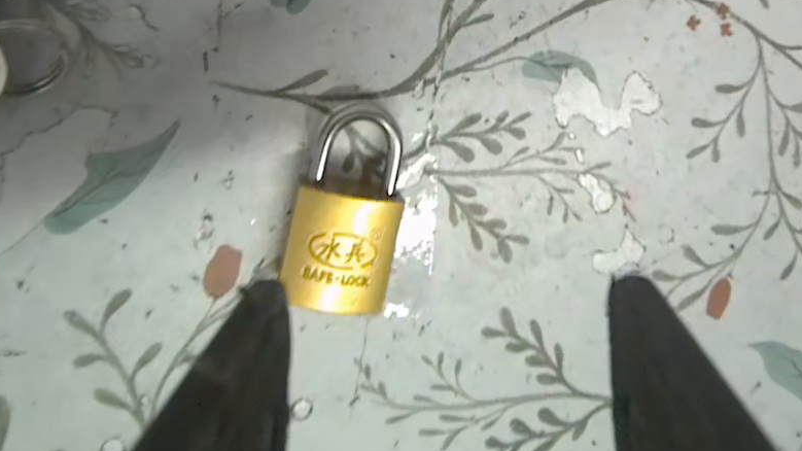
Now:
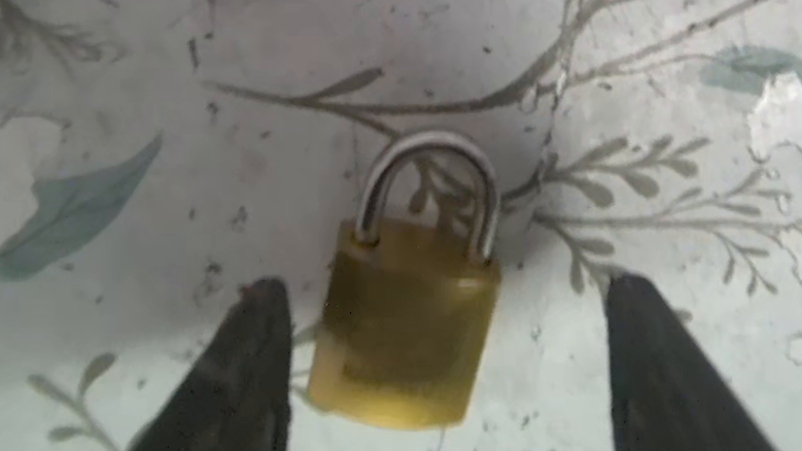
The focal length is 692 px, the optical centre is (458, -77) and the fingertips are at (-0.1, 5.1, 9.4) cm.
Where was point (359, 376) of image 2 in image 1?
[310, 279]
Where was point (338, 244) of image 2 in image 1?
[294, 195]
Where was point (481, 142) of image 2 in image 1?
[389, 118]
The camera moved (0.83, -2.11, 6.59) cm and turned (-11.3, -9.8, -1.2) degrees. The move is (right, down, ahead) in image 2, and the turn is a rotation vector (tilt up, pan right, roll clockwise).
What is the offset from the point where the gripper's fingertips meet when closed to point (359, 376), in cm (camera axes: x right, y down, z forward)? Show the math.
Same point in image 1: (310, 279)
Lens distortion: small
Corrected for the turn = (310, 279) rotated by (11.3, 9.8, 1.2) degrees = (432, 113)
Disparity in y = 113 - 376 = -263 px
Pixels from centre = 113 - (-77) = 190 px
Depth = (focal length * move down - pixels from centre * move ahead) / disparity = (692 * (-2.11) - 190 * 6.59) / (-263) = (-1460.12 - 1252.1) / (-263) = -2712.22 / (-263) = 10.3 cm
Right of the camera ~ -1.4 cm
Down from the camera ~ 6.3 cm
Offset = (right, down, depth) - fingertips = (-1.4, 6.3, 10.3) - (-0.1, 5.1, 9.4) = (-1.3, 1.2, 0.9) cm
Between the fingers? maybe
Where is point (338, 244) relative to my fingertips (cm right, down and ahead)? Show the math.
Same point in image 1: (294, 195)
Lens distortion: small
Corrected for the turn = (294, 195) rotated by (11.3, 9.8, 1.2) degrees = (417, 40)
Disparity in y = 40 - 244 = -204 px
Pixels from centre = 40 - (-77) = 117 px
Depth = (focal length * move down - pixels from centre * move ahead) / disparity = (692 * (-2.11) - 117 * 6.59) / (-204) = (-1460.12 - 771.03) / (-204) = -2231.15 / (-204) = 10.9 cm
Right of the camera ~ -1.9 cm
Down from the camera ~ 4.7 cm
Offset = (right, down, depth) - fingertips = (-1.9, 4.7, 10.9) - (-0.1, 5.1, 9.4) = (-1.8, -0.4, 1.5) cm
Between the fingers? no
